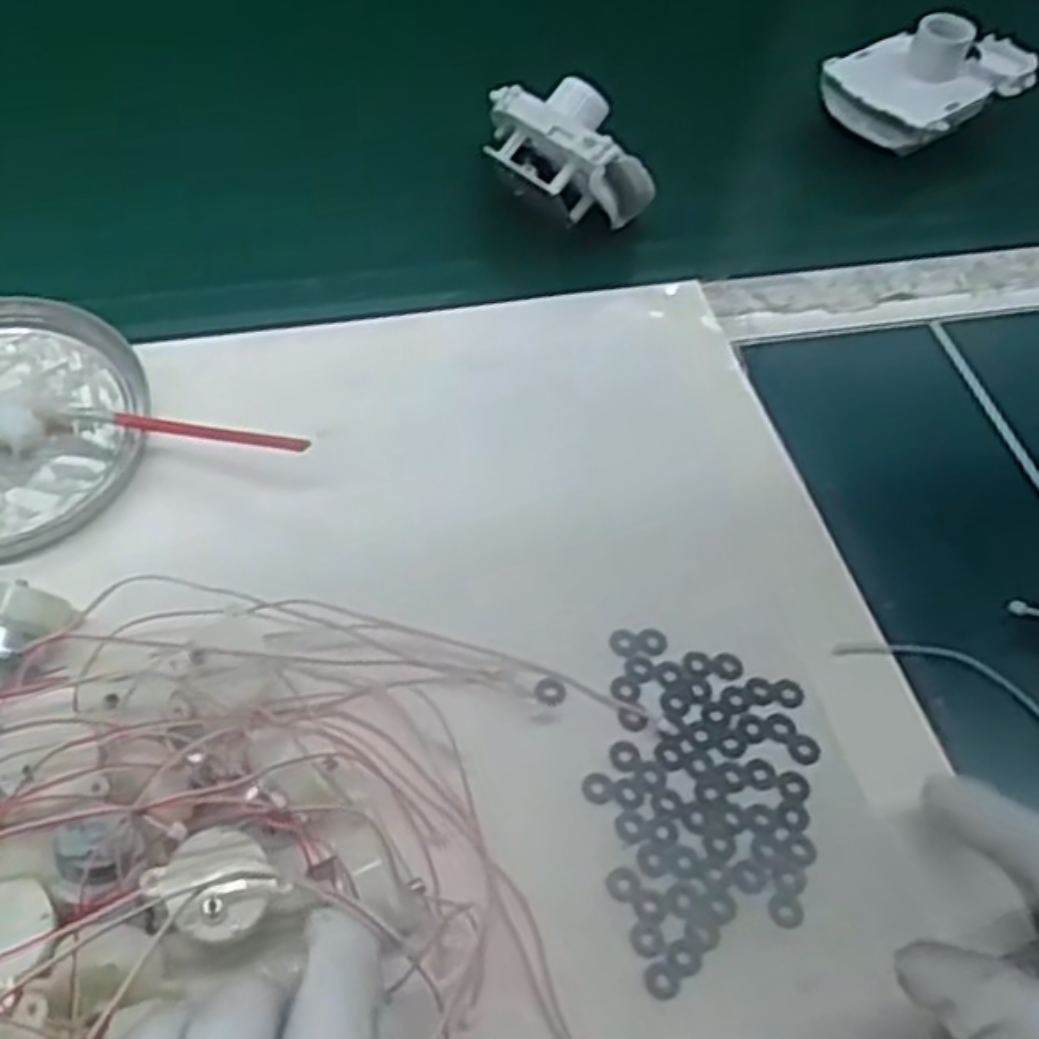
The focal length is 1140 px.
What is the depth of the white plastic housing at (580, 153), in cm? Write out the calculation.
Edge pixels: (503, 86), (634, 221)
Actual span ≈ 9.0 cm
Span in pixels = √((634 - 503)² + (221 - 86)²) = 188 px
Distance from the camera = focal length · actual span / span in pixels = 1140 · 9.0 / 188 = 54.6 cm
